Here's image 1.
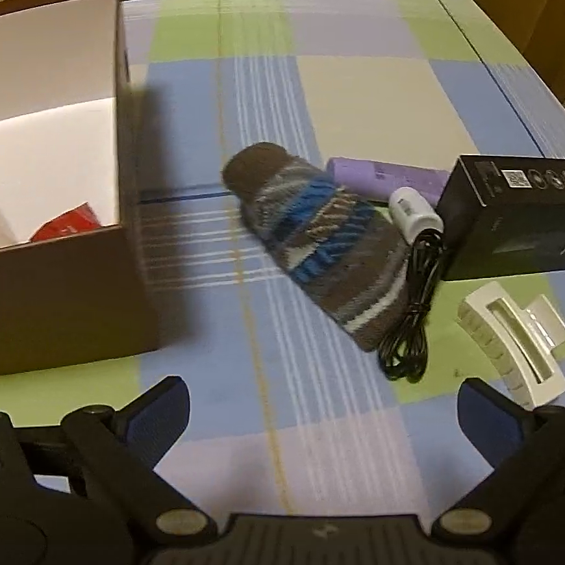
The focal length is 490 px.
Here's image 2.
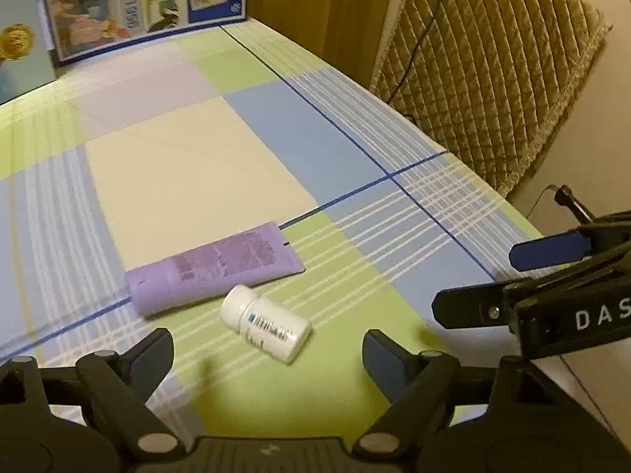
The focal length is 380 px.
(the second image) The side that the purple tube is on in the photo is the left.
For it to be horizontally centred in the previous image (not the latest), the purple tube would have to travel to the left.
